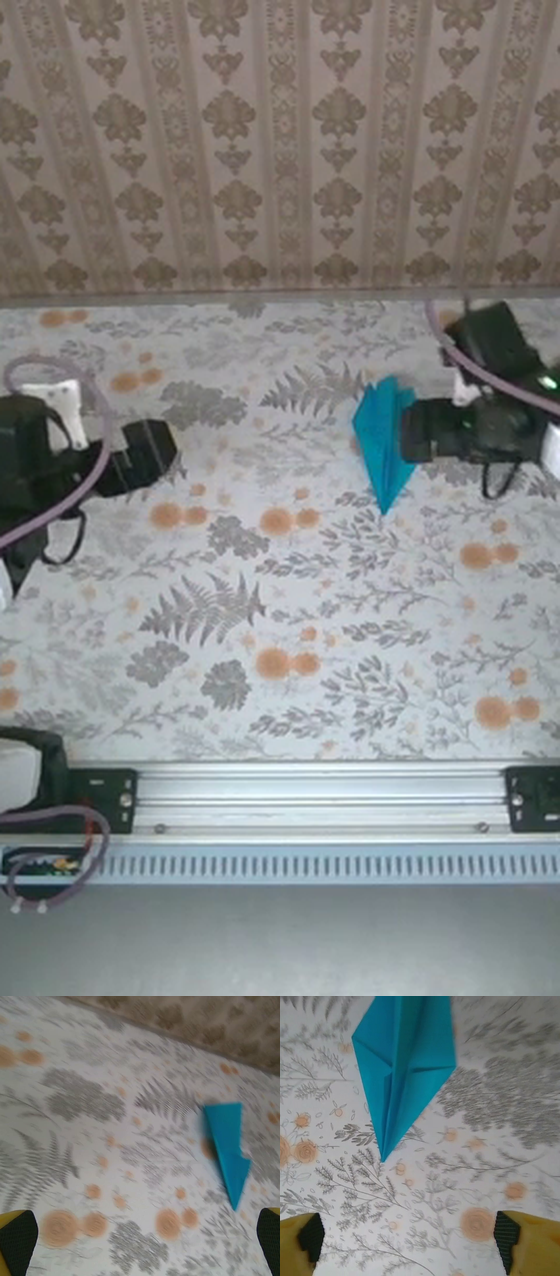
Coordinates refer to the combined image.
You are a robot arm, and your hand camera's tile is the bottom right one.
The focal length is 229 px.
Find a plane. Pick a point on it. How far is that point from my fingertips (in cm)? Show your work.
Where the fingertips would meet: pixel (409, 1222), depth ~ 9.3 cm
Plane: pixel (405, 1060), depth ~ 25.0 cm
Ahead = object depth - fingertip depth = 25.0 - 9.3 = 15.7 cm
Right of the fingertips ~ -0.3 cm
Down from the fingertips ~ -11.8 cm
Straight-line distance = sqrt(ahead**2 + right**2 + down**2) = sqrt(15.7**2 + (-0.3)**2 + (-11.8)**2) = 19.6 cm
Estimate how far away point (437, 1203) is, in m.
0.261
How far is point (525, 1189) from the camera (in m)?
0.248
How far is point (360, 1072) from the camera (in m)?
0.257
